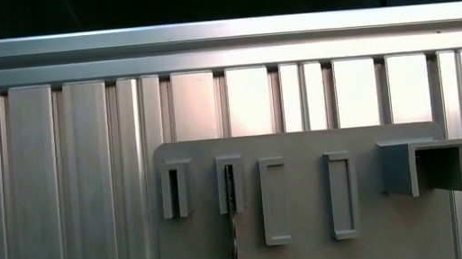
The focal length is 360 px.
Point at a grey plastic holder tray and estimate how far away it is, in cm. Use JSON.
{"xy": [344, 209], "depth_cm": 24.3}
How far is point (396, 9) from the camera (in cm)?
26.3
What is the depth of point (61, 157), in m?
0.258
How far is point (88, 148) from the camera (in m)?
0.258
